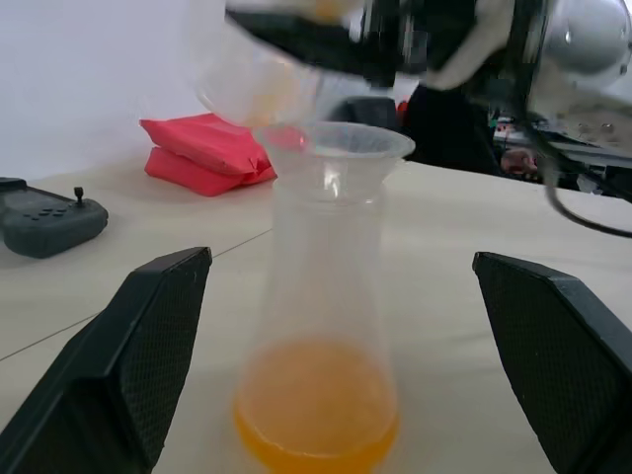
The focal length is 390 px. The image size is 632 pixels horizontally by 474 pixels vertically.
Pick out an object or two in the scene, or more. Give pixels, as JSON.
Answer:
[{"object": "bottle", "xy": [318, 326]}]

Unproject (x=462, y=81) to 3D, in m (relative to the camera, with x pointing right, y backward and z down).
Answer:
(0.077, -0.205, -0.083)

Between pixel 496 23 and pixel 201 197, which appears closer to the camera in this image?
pixel 496 23

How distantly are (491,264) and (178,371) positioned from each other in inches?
3.01

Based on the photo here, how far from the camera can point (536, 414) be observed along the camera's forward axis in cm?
7.3

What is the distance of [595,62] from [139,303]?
24.5 cm

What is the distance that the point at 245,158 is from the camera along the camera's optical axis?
1.824 feet

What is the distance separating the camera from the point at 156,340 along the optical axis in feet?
0.218

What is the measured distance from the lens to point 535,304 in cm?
7.5

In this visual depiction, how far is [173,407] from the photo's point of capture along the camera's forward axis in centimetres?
7.4

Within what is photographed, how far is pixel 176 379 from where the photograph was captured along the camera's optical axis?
75 millimetres

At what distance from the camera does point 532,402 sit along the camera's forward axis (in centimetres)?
7.4

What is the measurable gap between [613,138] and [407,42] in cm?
15.0

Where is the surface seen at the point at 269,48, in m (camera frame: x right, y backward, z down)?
(-0.025, -0.205, -0.100)

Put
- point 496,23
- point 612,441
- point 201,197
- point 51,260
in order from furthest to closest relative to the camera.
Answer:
point 201,197 → point 51,260 → point 496,23 → point 612,441

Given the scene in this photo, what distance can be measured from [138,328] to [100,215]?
400mm

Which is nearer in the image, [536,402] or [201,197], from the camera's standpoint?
[536,402]

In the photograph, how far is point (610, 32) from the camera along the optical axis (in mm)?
195
